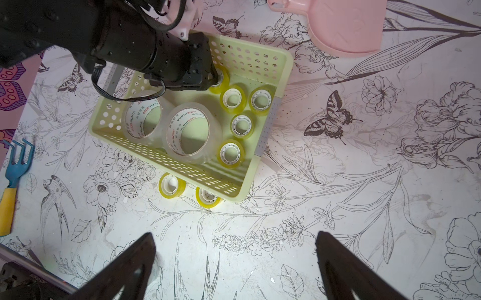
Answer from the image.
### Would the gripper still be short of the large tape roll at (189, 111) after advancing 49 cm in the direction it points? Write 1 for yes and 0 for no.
0

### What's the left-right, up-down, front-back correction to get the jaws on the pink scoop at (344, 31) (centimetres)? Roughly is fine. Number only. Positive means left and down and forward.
(-19, -13, +30)

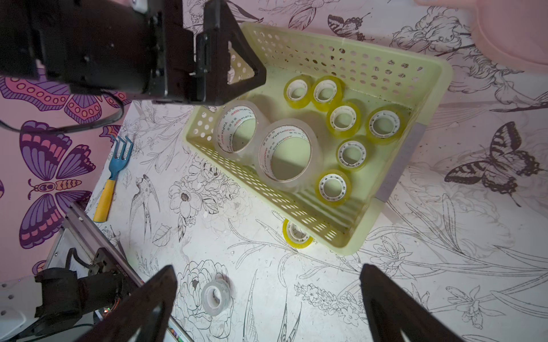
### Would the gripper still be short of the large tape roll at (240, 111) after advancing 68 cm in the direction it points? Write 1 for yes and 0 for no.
0

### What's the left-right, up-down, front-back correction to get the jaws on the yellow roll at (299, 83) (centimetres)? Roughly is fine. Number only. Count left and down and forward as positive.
(-5, -6, +29)

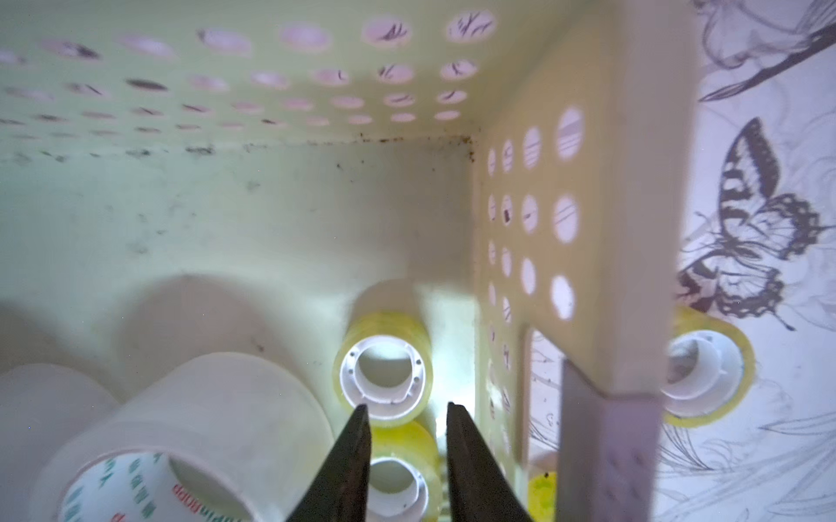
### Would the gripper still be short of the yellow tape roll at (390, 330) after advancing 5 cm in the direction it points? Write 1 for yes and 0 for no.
0

